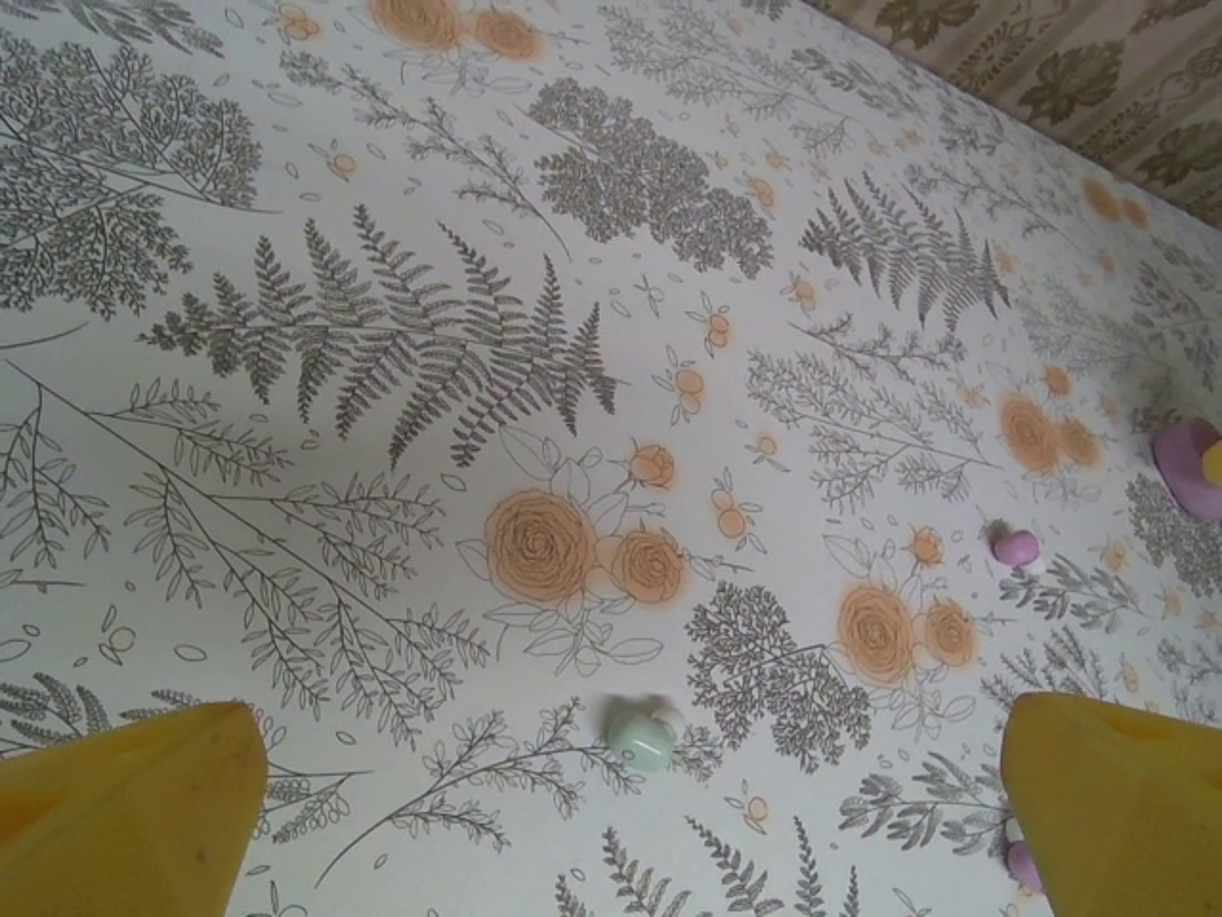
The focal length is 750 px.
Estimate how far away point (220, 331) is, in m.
0.234
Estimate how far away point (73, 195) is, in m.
0.230
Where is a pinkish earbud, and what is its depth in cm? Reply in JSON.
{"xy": [1014, 547], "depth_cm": 34.7}
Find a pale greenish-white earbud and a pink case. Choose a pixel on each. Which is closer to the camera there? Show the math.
Pale greenish-white earbud: pixel (642, 734), depth ≈ 23.2 cm
Pink case: pixel (1188, 469), depth ≈ 43.5 cm
Comparison: 23.2 < 43.5
Closer to the camera: pale greenish-white earbud
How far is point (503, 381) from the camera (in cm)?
27.2
